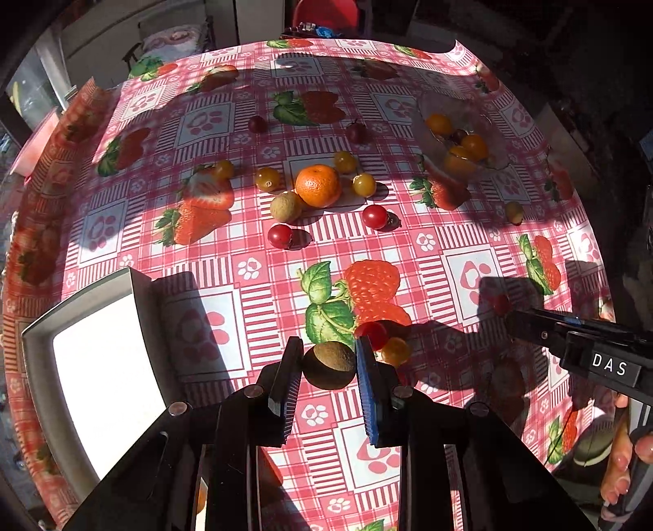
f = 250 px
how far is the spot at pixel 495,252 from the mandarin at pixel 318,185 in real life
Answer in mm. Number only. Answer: 198
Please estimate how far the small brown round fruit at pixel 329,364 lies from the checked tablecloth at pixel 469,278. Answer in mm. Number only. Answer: 179
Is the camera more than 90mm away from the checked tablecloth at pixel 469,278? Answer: Yes.
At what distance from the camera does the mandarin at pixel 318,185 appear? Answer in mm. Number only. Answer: 188
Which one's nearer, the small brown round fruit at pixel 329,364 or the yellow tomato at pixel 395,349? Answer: small brown round fruit
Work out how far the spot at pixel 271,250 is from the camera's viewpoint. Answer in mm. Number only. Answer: 204
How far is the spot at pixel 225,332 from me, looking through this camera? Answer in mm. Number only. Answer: 183
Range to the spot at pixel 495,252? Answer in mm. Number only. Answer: 230
